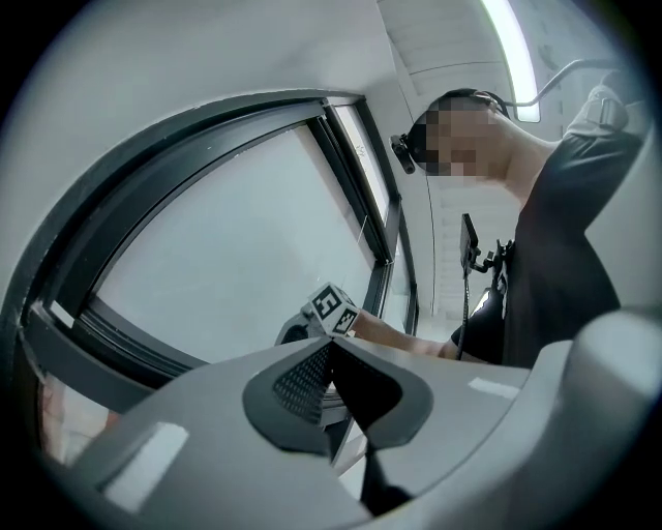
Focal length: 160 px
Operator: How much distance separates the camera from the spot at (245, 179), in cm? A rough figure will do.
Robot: 30 cm.
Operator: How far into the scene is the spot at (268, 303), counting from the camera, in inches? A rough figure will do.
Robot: 14 in.
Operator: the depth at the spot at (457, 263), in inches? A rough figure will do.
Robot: 77 in.
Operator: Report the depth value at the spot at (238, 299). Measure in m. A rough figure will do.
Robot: 0.29 m.
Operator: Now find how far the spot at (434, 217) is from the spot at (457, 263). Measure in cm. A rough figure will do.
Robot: 95 cm.
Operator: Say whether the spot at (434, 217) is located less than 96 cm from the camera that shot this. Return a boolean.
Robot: False
